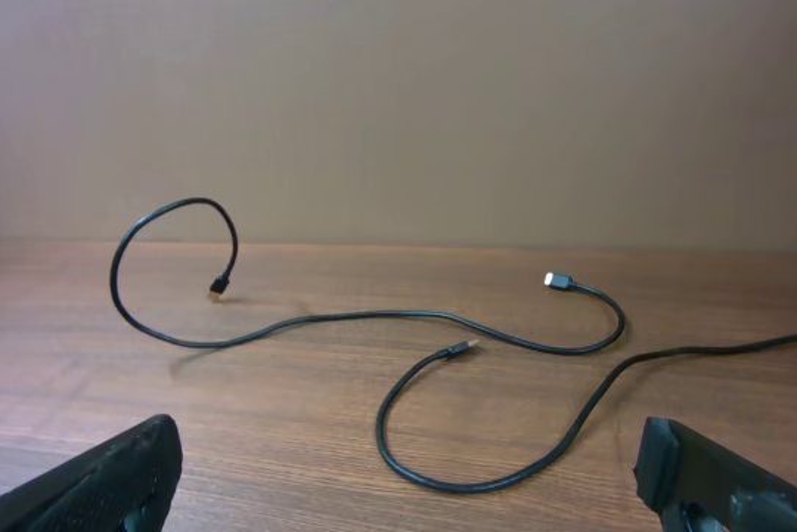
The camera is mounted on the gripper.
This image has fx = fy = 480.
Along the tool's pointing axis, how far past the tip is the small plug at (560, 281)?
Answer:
It's 15.5in.
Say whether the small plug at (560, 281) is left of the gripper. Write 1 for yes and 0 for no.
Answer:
0
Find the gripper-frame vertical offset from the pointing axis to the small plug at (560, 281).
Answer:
It's 6.3in down.
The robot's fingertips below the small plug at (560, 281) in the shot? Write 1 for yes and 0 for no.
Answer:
1.
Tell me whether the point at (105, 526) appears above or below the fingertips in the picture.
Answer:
In the picture, the point at (105, 526) is below the fingertips.
